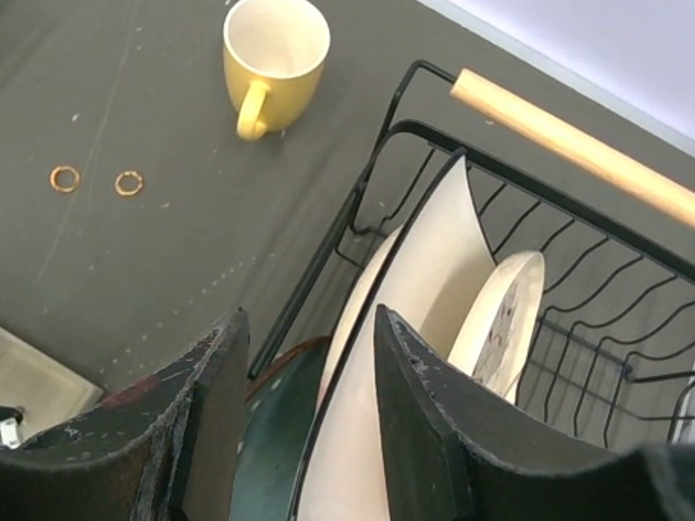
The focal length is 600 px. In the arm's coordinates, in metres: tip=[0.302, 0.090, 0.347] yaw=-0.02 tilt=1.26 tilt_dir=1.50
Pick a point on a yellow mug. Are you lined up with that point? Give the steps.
Yellow mug: pixel (276, 34)
Going straight down, the gripper lands at: (238, 429)
Error right in the picture ≈ 0.009 m
Error up in the picture ≈ 0.310 m
Picture right, in the arm's axes = (cos(yaw), sin(yaw)) = (cos(-0.02), sin(-0.02)) = (1.000, -0.020)
Picture up, in the arm's axes = (-sin(yaw), cos(yaw)) = (0.020, 1.000)
Move = error right * picture right + error up * picture up = 0.009 * (1.000, -0.020) + 0.310 * (0.020, 1.000) = (0.015, 0.310) m
Goal = tip + move = (0.302, 0.090) + (0.015, 0.310) = (0.317, 0.400) m
Distance to move = sqrt(0.015^2 + 0.310^2) = 0.310 m
Lined up (within 0.02 m)? 0.310 >= 0.02, so no
